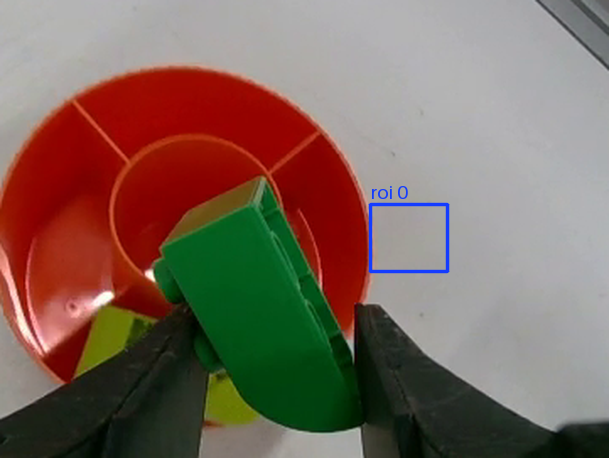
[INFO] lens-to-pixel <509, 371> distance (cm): 38
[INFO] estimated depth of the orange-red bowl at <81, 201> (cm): 32
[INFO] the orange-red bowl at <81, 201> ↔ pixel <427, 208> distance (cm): 20
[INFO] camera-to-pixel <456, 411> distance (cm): 8
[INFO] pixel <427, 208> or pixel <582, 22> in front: pixel <427, 208>
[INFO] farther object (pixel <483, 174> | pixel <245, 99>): pixel <483, 174>
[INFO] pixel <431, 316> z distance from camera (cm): 38
